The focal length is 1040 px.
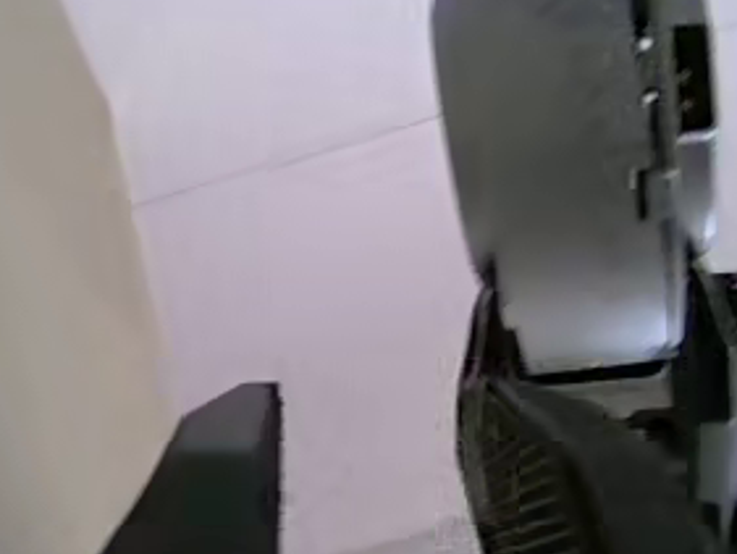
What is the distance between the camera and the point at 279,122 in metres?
0.855

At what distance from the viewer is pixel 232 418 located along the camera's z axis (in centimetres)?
8.8

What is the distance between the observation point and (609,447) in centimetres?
8.0

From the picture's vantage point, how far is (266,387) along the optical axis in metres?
0.095

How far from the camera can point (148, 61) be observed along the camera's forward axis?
0.787 meters

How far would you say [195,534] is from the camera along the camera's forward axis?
7.1 centimetres

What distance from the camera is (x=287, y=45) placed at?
0.813 m

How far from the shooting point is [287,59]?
0.820m
